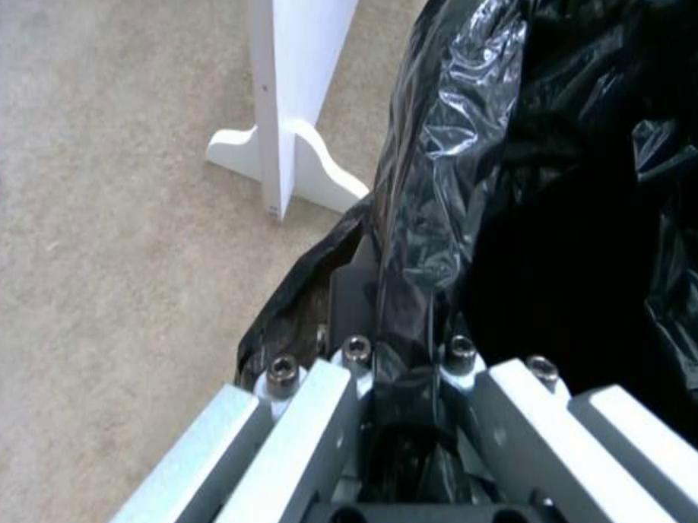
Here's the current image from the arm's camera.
Need the farther of the point at (x=526, y=191) and the point at (x=17, y=265) from the camera.
A: the point at (x=17, y=265)
B: the point at (x=526, y=191)
Answer: A
Tell me how far into the scene the point at (x=180, y=167) sits, measured from the camera.
A: 59.3 inches
B: 37.7 inches
C: 93.5 inches
D: 23.9 inches
Answer: D
what is distance of the point at (x=259, y=137) to the camera
A: 9.8 inches
B: 33.5 inches
C: 18.1 inches
Answer: C
